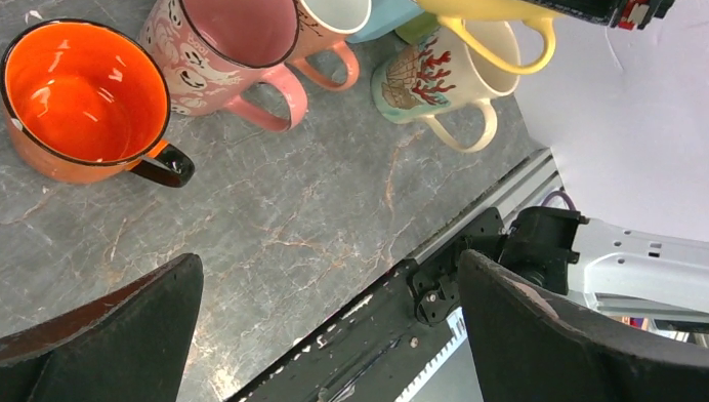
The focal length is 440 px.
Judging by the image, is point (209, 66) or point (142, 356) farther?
point (209, 66)

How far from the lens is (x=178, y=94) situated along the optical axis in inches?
12.83

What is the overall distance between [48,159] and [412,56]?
0.340m

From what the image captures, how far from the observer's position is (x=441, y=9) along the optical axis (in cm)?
31.9

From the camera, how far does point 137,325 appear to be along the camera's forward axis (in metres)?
0.097

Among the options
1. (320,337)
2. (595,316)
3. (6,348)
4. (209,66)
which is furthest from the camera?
(320,337)

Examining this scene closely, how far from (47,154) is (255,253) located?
19.2 cm

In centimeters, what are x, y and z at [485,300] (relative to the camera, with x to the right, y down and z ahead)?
(3.6, 2.8, 12.4)

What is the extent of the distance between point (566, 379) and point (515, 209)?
2.041 feet

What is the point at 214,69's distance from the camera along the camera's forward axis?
0.284 m

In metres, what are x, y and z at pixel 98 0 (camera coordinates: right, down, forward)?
(-0.201, -0.157, 0.338)

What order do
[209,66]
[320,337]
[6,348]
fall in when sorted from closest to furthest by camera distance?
[6,348]
[209,66]
[320,337]

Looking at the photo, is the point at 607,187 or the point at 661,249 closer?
the point at 661,249

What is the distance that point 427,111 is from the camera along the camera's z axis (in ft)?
1.575

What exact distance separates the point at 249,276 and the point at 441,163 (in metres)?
0.299

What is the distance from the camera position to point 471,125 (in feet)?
2.058

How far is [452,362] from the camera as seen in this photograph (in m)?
0.537

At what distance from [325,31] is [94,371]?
1.044 feet

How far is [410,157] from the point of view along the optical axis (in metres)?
0.541

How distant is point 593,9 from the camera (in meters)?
0.254

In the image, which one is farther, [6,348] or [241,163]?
[241,163]

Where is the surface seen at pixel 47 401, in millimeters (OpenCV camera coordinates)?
(-48, 31, 66)

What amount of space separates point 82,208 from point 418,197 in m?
0.358
